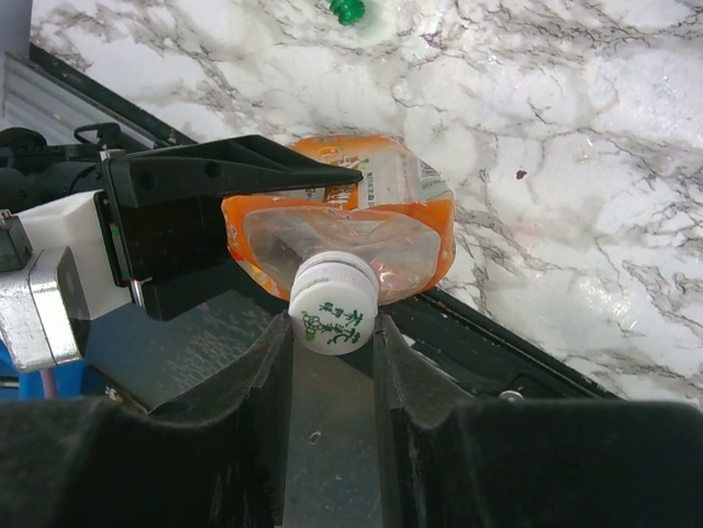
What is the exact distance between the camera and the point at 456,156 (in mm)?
418

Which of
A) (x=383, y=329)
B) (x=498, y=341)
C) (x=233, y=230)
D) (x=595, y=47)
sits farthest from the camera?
(x=498, y=341)

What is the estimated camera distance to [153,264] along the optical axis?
0.22 m

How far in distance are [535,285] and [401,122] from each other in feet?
0.69

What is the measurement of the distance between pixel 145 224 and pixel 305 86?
0.30m

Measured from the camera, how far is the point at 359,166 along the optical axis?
25.9cm

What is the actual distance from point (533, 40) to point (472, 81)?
2.29 inches

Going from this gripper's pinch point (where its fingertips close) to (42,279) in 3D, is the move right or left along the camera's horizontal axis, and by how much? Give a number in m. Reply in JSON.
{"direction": "left", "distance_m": 0.113}

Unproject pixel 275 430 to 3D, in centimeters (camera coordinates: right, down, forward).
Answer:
(-1.7, 3.6, 9.4)

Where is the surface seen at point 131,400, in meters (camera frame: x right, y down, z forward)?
(-0.376, 0.225, 0.717)

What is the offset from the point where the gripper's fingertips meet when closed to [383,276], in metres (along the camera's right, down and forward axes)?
(0.019, -0.015, 0.040)

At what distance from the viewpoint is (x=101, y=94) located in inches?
22.29

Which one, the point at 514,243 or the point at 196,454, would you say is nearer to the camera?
the point at 196,454

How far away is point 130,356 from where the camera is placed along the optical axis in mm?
690

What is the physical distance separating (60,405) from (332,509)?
67.5 centimetres

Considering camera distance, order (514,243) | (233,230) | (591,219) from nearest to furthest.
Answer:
(233,230) < (591,219) < (514,243)

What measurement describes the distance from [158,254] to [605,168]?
363 mm

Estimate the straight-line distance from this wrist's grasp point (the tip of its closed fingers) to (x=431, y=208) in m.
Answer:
0.08

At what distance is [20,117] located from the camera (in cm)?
63.4

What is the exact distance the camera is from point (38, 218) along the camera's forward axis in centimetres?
18.4

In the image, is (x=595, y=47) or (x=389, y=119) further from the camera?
(x=389, y=119)

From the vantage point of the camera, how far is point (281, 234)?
0.19 m

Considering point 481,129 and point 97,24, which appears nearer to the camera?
point 481,129

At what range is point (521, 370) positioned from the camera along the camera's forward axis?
1.487ft

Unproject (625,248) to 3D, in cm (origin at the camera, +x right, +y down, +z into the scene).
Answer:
(24.4, -1.7, 38.5)

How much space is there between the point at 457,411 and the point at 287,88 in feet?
1.58

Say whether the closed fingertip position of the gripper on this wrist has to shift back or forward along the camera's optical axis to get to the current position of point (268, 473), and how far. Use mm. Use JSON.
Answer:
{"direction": "back", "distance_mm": 65}
